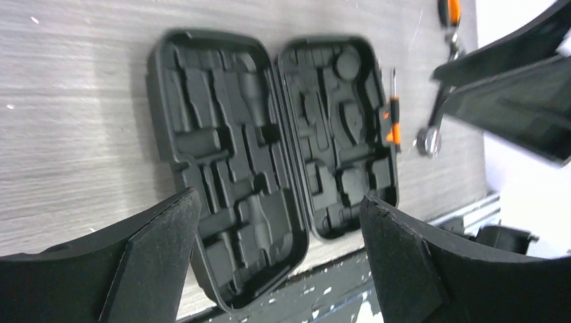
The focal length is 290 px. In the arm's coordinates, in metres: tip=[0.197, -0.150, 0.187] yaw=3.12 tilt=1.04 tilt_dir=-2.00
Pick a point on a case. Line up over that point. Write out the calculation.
Case: pixel (272, 128)
Where the gripper would land: (183, 185)
Offset right in the picture ≈ 0.090 m
Offset up in the picture ≈ 0.064 m
Picture right, in the arm's axes = (cos(yaw), sin(yaw)) = (cos(3.12), sin(3.12)) = (-1.000, 0.022)
Picture up, in the arm's axes = (-sin(yaw), cos(yaw)) = (-0.022, -1.000)
Move = offset right × picture right + offset up × picture up = 0.090 × (-1.000, 0.022) + 0.064 × (-0.022, -1.000) = (-0.091, -0.062) m
Target = tip + move = (0.197, -0.150) + (-0.091, -0.062) = (0.106, -0.212) m
Length of the move = √((-0.091)² + (-0.062)²) = 0.110 m
Lined up before moving (within 0.02 m)? 0.110 ≥ 0.02, so no
